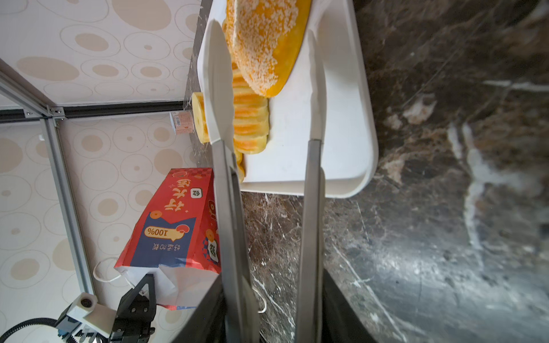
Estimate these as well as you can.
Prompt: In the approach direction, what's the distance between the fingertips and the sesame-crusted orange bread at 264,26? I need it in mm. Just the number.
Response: 104

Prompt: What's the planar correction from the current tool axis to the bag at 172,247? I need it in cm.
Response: left by 18.7 / down by 19.3

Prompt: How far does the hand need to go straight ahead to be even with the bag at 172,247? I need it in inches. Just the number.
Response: 7.8

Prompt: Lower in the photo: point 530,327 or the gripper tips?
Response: point 530,327

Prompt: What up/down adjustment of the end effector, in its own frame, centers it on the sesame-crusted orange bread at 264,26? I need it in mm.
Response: up by 112

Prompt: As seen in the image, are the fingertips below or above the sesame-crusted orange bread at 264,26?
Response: below

